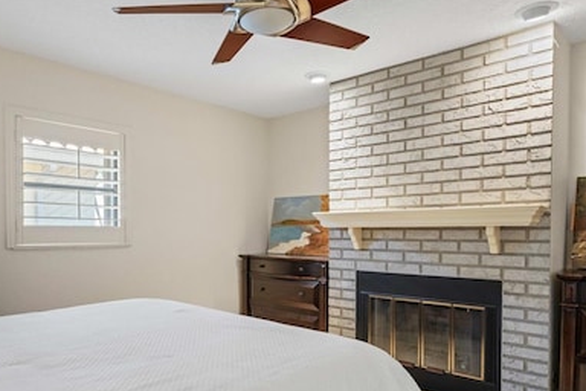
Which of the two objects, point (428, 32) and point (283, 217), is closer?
point (428, 32)

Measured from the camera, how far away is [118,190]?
3.39 metres

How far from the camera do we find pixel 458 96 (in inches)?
128

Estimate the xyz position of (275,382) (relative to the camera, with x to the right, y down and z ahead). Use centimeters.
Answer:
(-5, 49, 110)

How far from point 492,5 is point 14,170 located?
10.1 feet

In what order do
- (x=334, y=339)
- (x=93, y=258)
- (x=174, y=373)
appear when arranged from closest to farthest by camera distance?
1. (x=174, y=373)
2. (x=334, y=339)
3. (x=93, y=258)

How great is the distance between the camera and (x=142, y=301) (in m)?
2.19

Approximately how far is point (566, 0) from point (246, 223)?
2.99 metres

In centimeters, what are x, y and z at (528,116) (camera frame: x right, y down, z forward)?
(140, -46, 301)

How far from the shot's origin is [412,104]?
3.43 m

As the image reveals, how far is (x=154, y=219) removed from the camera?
144 inches

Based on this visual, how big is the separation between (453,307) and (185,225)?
90.3 inches

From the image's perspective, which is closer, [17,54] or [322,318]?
[17,54]

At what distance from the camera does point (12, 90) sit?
9.12ft

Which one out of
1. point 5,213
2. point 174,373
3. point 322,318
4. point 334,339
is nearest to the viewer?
point 174,373

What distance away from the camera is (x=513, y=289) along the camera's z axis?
2968mm

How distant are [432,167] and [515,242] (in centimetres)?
72

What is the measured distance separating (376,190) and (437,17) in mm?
1259

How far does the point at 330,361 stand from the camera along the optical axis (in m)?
1.31

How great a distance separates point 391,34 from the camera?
9.80 ft

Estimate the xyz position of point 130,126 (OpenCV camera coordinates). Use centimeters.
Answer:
(-137, -58, 352)

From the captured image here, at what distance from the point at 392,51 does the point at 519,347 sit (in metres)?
2.10
